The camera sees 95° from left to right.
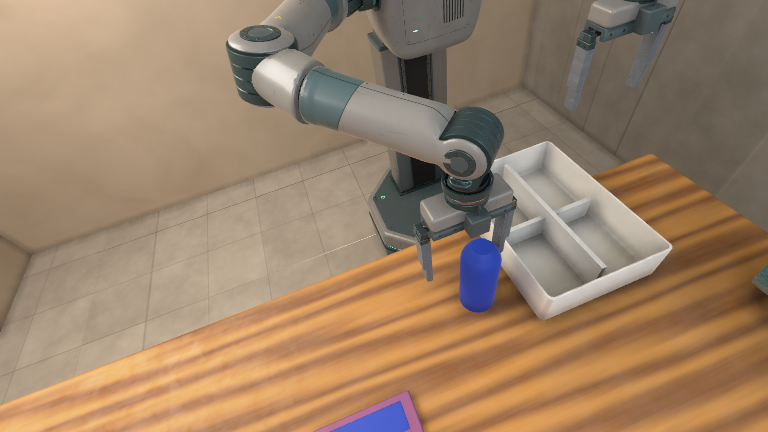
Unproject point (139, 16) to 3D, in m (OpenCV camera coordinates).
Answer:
(-1.043, -0.851, 1.501)

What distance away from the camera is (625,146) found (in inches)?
72.40

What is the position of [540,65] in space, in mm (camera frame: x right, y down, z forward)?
(992, -954, 2231)

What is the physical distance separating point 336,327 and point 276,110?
1.596 metres

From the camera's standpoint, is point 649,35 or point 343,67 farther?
point 343,67

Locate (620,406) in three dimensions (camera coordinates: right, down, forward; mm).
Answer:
(383, 308, 570)

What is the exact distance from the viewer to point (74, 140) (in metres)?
1.747

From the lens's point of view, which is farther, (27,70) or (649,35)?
(27,70)

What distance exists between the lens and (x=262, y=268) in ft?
5.845

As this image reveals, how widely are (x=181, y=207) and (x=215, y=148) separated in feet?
1.522

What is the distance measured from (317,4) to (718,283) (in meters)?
0.927

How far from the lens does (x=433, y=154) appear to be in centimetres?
42.3

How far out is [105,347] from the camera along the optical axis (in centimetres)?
162.0

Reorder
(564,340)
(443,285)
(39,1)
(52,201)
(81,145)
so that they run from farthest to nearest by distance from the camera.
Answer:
1. (52,201)
2. (81,145)
3. (39,1)
4. (443,285)
5. (564,340)

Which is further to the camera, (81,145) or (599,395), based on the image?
(81,145)

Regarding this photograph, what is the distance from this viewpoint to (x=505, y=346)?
65.6cm

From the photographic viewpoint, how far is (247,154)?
2.122 metres

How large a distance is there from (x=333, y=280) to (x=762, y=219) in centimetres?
168.0

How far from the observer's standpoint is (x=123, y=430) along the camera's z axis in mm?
658

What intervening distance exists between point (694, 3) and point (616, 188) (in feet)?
3.460

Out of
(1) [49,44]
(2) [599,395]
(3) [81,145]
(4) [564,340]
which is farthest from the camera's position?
(3) [81,145]

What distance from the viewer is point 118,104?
5.588 ft

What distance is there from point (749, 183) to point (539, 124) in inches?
41.03
